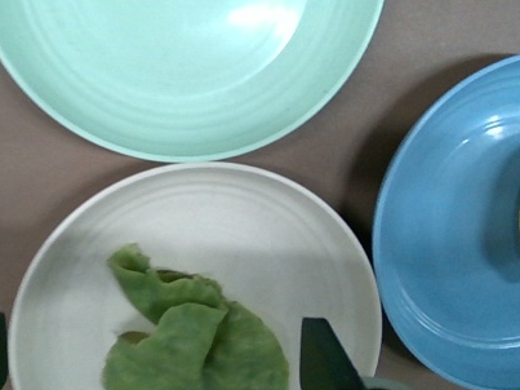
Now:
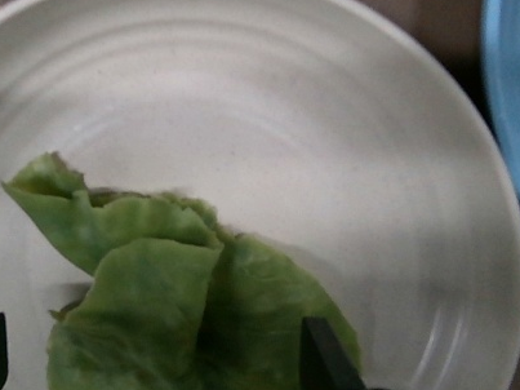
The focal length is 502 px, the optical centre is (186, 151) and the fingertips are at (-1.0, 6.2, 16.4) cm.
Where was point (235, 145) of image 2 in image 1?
[239, 251]
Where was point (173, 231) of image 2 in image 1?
[200, 298]
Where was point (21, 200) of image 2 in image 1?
[115, 271]
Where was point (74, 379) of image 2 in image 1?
[123, 379]
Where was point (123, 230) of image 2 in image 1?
[174, 296]
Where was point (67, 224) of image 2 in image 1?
[139, 287]
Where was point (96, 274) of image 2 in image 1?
[160, 321]
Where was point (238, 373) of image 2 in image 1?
[224, 381]
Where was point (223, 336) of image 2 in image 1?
[218, 359]
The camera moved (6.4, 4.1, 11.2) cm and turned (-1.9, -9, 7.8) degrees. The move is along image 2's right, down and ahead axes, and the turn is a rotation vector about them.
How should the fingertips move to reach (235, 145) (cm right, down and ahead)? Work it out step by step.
In image 1: (239, 251)
Lens distortion: small
With the camera's turn undone = (239, 251) rotated by (1.9, 9, -7.8) degrees = (332, 223)
Shift in x = 332 - 235 = 97 px
Pixels from centre = 332 - 186 = 146 px
Depth = (focal length * move right - pixels from centre * move ahead) / shift = (502 * 6.4 - 146 * 11.2) / 97 = (3212.8 - 1635.2) / 97 = 1577.6 / 97 = 16.3 cm
Right of the camera = (x - centre x) * depth / focal length = (235 - 186) * 16.3 / 502 = 1.6 cm
Down from the camera = (y - centre y) * depth / focal length = (145 - 151) * 16.3 / 502 = -0.2 cm
Offset = (right, down, depth) - fingertips = (1.6, -0.2, 16.3) - (-1.0, 6.2, 16.4) = (2.6, -6.4, -0.1) cm
Between the fingers? no
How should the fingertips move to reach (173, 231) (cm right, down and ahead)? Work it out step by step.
In image 1: (200, 298)
Lens distortion: small
With the camera's turn undone = (200, 298) rotated by (1.9, 9, -7.8) degrees = (298, 274)
Shift in x = 298 - 173 = 125 px
Pixels from centre = 298 - 186 = 112 px
Depth = (focal length * move right - pixels from centre * move ahead) / shift = (502 * 6.4 - 112 * 11.2) / 125 = (3212.8 - 1254.4) / 125 = 1958.4 / 125 = 15.7 cm
Right of the camera = (x - centre x) * depth / focal length = (173 - 186) * 15.7 / 502 = -0.4 cm
Down from the camera = (y - centre y) * depth / focal length = (231 - 151) * 15.7 / 502 = 2.5 cm
Offset = (right, down, depth) - fingertips = (-0.4, 2.5, 15.7) - (-1.0, 6.2, 16.4) = (0.6, -3.7, -0.7) cm
Between the fingers? no
